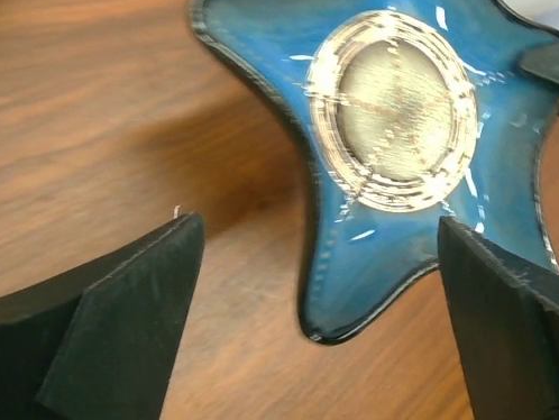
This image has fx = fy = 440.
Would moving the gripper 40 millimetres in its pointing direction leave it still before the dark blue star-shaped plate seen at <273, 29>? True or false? true
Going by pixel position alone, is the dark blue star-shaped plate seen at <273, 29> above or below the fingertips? The dark blue star-shaped plate seen at <273, 29> appears above the fingertips in the picture.
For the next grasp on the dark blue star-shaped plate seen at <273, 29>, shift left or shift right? I'd say left.
